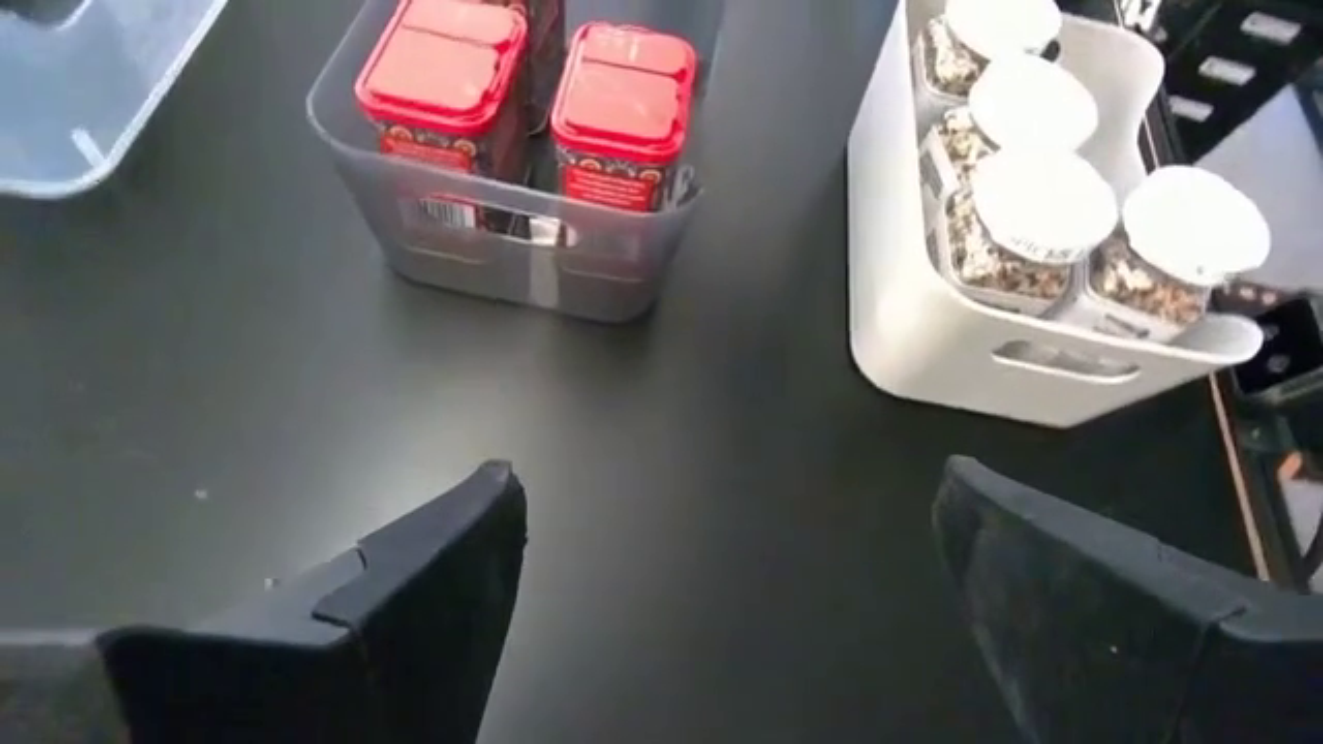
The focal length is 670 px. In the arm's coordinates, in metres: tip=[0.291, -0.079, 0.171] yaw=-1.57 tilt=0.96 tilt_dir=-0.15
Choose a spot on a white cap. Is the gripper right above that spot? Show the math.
White cap: at (1195, 226)
Where the gripper would land: (605, 675)
Error right in the picture ≈ 0.182 m
Error up in the picture ≈ 0.127 m
Picture right, in the arm's axes = (cos(yaw), sin(yaw)) = (cos(-1.57), sin(-1.57)) = (0.001, -1.000)
Picture up, in the arm's axes = (-sin(yaw), cos(yaw)) = (1.000, 0.001)
Move = error right × picture right + error up × picture up = 0.182 × (0.001, -1.000) + 0.127 × (1.000, 0.001) = (0.127, -0.182) m
New position = tip + move = (0.291, -0.079) + (0.127, -0.182) = (0.418, -0.261) m
Distance to move = √(0.127² + (-0.182)²) = 0.222 m
Lined up (within 0.02 m)? 0.222 ≥ 0.02, so no
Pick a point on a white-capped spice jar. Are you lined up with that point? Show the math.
White-capped spice jar: at (1022, 224)
Where the gripper would land: (605, 675)
Error right in the picture ≈ 0.116 m
Error up in the picture ≈ 0.120 m
Picture right, in the arm's axes = (cos(yaw), sin(yaw)) = (cos(-1.57), sin(-1.57)) = (0.001, -1.000)
Picture up, in the arm's axes = (-sin(yaw), cos(yaw)) = (1.000, 0.001)
Move = error right × picture right + error up × picture up = 0.116 × (0.001, -1.000) + 0.120 × (1.000, 0.001) = (0.120, -0.116) m
New position = tip + move = (0.291, -0.079) + (0.120, -0.116) = (0.411, -0.195) m
Distance to move = √(0.120² + (-0.116)²) = 0.167 m
Lined up (within 0.02 m)? 0.167 ≥ 0.02, so no
